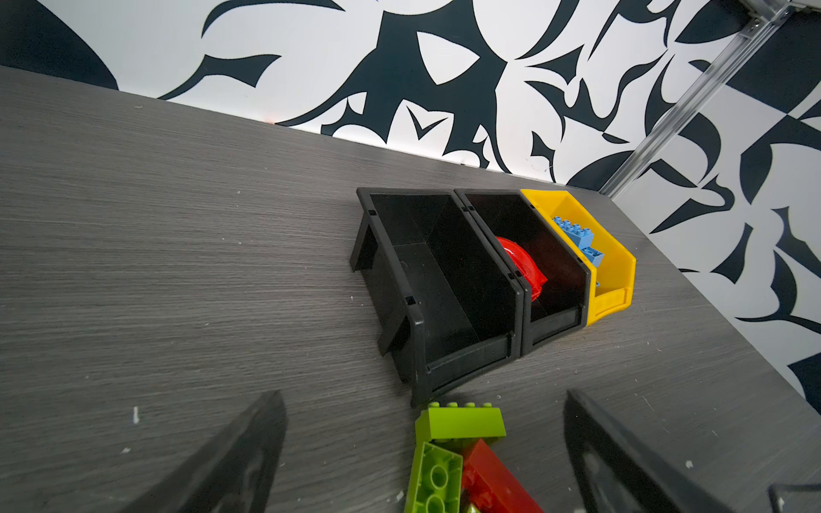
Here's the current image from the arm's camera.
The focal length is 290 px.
**Hey, is the black bin at (x=446, y=291) more than 0.1m away from the gripper's fingertips if you measure in a straight line?**
Yes

**To be centred horizontally in the shot, must the yellow bin at (x=611, y=296) move to the right or to the left?**
Left

**Taking the yellow bin at (x=611, y=296) as the reference point, is the lime green lego at (x=434, y=488) to the right or to the left in the picture?**
Left

